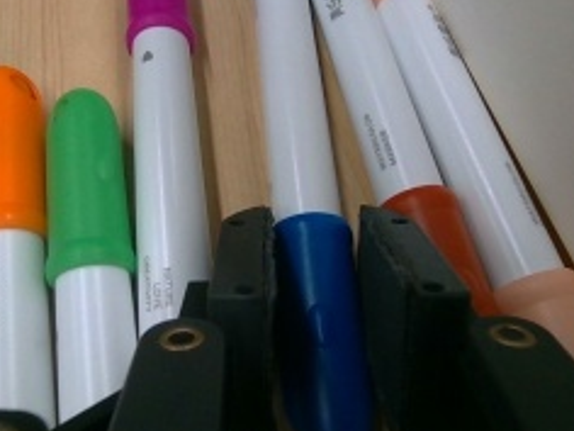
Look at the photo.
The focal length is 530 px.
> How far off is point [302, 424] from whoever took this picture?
7.7cm from the camera.
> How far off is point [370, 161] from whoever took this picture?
11.6cm from the camera.
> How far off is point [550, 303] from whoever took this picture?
9.6cm from the camera.
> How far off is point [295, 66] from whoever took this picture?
12.8cm from the camera.
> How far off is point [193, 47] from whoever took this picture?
13.3cm from the camera.
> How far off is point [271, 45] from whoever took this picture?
13.3cm from the camera.
